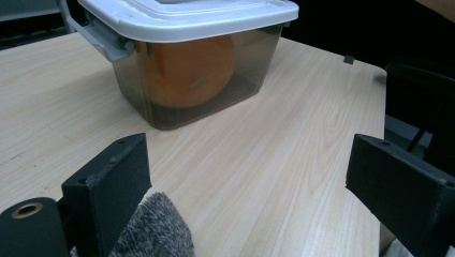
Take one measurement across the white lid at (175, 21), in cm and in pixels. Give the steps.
Actual size: about 20.6 cm
Edge pixels: (103, 21), (287, 21)
Apparent size = 287 - 103 = 184 px
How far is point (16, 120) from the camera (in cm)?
27.5
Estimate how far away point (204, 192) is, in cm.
23.2
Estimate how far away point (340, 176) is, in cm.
26.8
